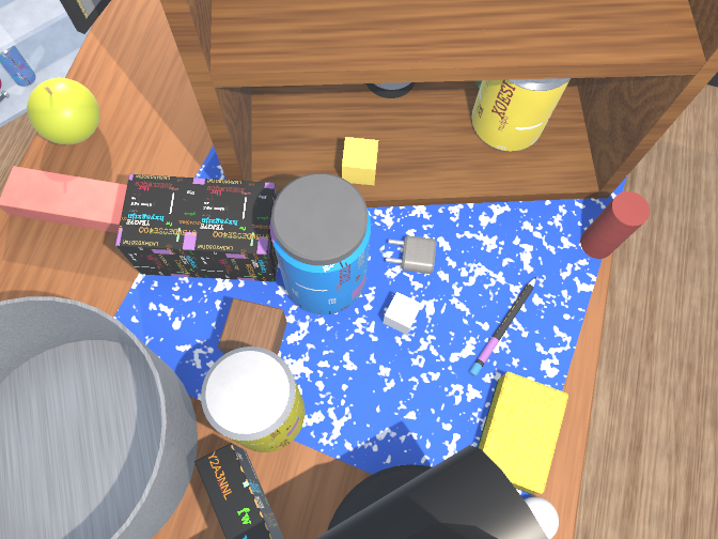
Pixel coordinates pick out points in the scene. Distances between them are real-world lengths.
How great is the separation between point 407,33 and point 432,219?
224 mm

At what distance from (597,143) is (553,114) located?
0.059 metres

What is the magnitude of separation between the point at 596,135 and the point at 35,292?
21.98 inches

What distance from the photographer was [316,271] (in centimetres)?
48.1

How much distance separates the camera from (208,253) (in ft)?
1.787

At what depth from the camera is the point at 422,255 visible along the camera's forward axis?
0.600m

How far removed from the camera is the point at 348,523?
374 millimetres

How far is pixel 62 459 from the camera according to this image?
0.545 m

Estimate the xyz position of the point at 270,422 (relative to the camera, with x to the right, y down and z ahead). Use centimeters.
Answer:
(-6.0, 10.6, 44.3)

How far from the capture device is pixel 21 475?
1.772 feet

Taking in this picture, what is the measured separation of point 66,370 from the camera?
57.0 cm

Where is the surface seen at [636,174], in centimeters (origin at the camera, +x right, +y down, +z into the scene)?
(73.5, -25.1, 166.5)

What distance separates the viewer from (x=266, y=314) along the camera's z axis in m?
0.549

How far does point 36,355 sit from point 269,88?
338mm

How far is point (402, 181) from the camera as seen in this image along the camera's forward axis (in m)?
0.629

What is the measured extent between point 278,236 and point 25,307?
19.9cm

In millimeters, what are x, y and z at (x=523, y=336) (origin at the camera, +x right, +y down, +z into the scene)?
(154, 62, 593)
